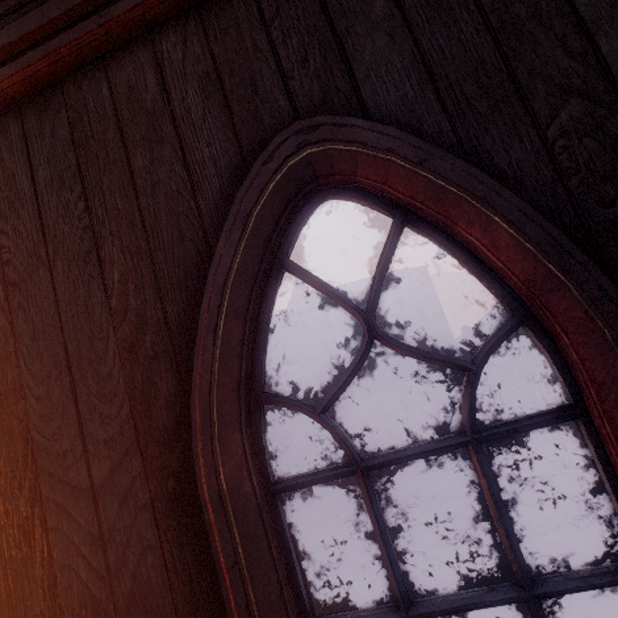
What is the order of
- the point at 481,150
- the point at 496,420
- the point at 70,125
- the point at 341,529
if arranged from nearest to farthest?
1. the point at 481,150
2. the point at 70,125
3. the point at 496,420
4. the point at 341,529

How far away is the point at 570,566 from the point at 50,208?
749 cm

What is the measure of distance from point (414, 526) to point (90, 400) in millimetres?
8603

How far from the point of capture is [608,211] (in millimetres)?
1144

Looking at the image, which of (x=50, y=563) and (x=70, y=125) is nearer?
(x=50, y=563)

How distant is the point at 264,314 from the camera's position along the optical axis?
1.28 m

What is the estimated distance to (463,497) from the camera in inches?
380

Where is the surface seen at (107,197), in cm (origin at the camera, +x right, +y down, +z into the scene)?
(-72, -39, 144)

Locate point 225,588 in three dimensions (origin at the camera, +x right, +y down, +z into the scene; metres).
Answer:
(-0.23, 0.75, 1.11)

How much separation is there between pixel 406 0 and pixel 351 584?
7253 mm

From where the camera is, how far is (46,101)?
1546mm

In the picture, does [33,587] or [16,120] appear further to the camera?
[16,120]

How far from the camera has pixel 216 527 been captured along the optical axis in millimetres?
1138

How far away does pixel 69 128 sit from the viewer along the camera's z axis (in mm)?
1510

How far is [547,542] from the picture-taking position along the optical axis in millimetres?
6806

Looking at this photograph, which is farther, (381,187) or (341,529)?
(341,529)

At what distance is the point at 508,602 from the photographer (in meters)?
1.08

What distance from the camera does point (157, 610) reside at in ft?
4.01

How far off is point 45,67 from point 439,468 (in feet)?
30.0

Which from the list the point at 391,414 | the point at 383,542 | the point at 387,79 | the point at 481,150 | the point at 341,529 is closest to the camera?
the point at 383,542

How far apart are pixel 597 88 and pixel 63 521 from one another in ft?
6.65

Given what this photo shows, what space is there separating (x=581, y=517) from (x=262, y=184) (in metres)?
8.27

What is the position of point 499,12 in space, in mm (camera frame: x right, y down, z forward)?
(542, -856, 1264)
